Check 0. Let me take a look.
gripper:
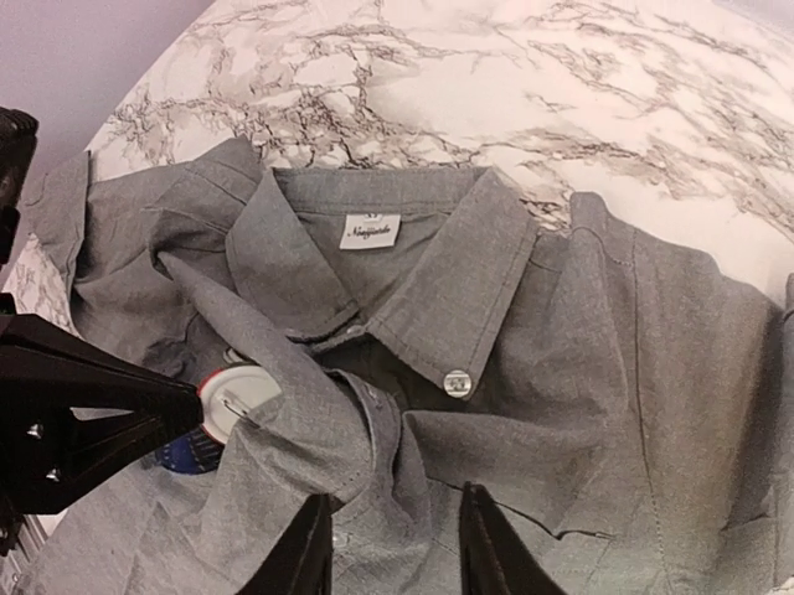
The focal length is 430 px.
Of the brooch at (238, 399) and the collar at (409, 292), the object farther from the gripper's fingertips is the collar.
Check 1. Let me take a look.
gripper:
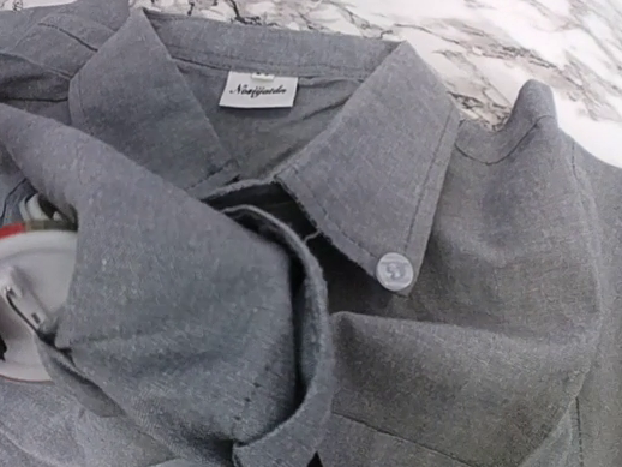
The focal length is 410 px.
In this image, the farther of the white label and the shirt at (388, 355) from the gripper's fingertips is the white label.
